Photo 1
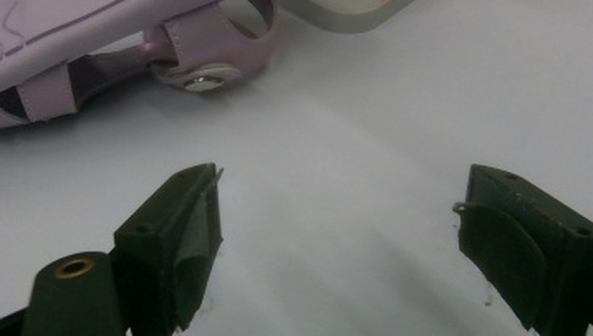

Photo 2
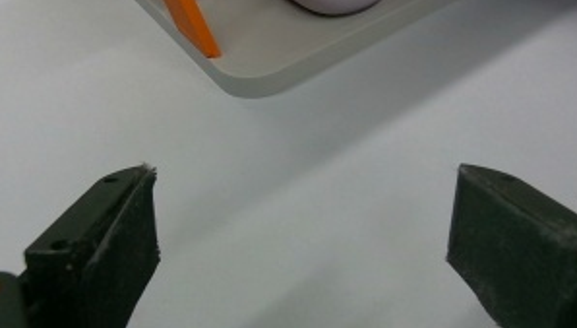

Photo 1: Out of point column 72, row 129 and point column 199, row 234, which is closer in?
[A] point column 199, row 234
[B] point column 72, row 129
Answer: [A]
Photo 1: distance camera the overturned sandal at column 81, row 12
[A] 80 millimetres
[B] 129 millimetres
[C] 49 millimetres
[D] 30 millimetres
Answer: [B]
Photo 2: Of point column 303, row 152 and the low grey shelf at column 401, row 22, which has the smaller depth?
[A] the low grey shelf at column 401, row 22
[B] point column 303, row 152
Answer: [B]
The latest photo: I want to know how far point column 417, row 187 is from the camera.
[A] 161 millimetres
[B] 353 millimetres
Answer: [A]
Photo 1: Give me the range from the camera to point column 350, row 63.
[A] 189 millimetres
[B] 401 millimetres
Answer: [A]
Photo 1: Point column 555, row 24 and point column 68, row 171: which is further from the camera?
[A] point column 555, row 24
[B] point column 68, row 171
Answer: [A]
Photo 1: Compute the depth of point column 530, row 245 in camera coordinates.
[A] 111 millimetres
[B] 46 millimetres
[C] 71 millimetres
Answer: [C]
